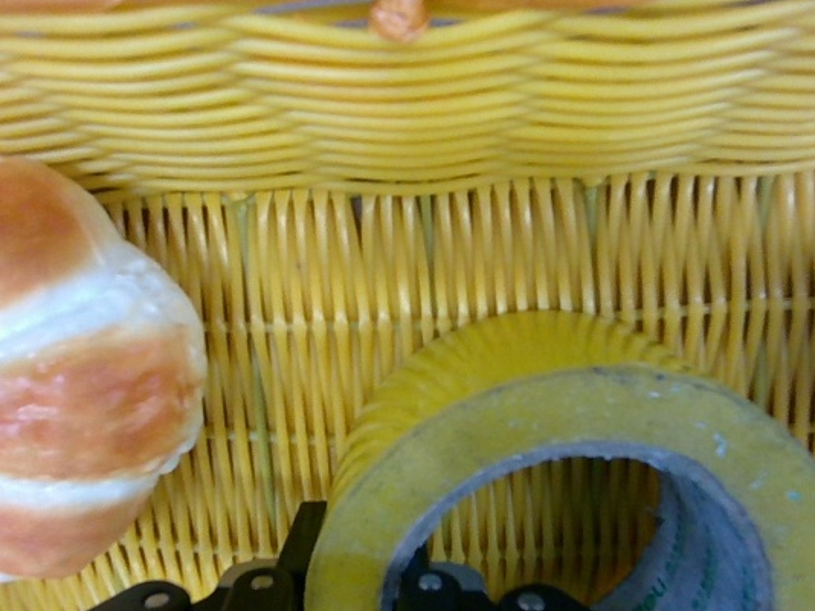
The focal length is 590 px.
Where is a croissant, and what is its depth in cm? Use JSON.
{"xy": [49, 362], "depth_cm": 10.9}
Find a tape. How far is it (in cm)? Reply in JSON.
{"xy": [560, 411], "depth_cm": 10.6}
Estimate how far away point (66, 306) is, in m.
0.112
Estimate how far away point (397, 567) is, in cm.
11.7
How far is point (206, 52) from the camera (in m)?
0.099
